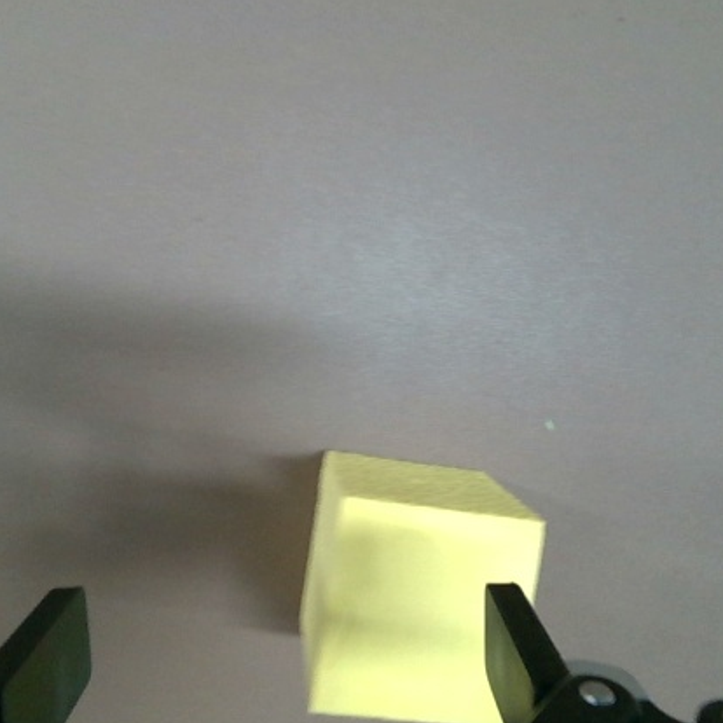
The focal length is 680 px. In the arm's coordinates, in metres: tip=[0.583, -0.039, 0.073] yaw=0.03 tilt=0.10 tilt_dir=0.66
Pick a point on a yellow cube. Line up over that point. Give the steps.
Yellow cube: pixel (411, 538)
Going straight down, the gripper lands at: (282, 503)
Offset right in the picture ≈ 0.035 m
Offset up in the picture ≈ 0.004 m
Picture right, in the arm's axes = (cos(yaw), sin(yaw)) = (cos(0.03), sin(0.03)) = (1.000, 0.030)
Picture up, in the arm's axes = (-sin(yaw), cos(yaw)) = (-0.030, 1.000)
Move = offset right × picture right + offset up × picture up = 0.035 × (1.000, 0.030) + 0.004 × (-0.030, 1.000) = (0.035, 0.005) m
New position = tip + move = (0.583, -0.039) + (0.035, 0.005) = (0.618, -0.034) m
Distance to move = √(0.035² + 0.005²) = 0.035 m
Lined up already (within 0.02 m)? 0.035 ≥ 0.02, so no
